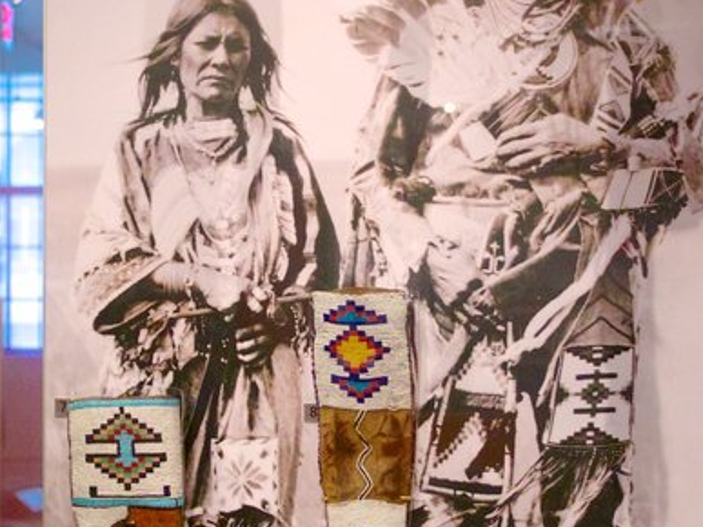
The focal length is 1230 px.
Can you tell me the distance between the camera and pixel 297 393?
7.68 ft

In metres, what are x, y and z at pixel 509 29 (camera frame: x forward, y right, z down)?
(2.31, 0.29, -0.43)

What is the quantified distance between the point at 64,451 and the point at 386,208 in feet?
2.57

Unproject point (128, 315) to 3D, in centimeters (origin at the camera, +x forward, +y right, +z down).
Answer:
(239, -43, 10)

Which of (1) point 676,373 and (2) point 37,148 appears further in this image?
(2) point 37,148

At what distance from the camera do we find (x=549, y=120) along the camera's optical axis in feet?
7.53

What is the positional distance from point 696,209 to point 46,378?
4.20 ft

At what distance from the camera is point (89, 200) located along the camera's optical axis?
7.91 feet

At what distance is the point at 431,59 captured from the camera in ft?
7.63

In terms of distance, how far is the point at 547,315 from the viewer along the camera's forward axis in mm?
2277

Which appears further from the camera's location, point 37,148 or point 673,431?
point 37,148

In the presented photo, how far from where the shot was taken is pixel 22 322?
8.29 feet

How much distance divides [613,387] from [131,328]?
3.02 ft

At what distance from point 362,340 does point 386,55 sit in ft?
1.77

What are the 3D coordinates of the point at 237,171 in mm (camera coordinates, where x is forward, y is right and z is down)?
(2375, -220, -176)

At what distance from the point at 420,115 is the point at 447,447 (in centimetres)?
62

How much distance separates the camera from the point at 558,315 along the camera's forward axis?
7.46ft

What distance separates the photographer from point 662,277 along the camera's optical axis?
2261mm

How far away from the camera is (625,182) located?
2.27 metres

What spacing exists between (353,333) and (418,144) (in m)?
0.38
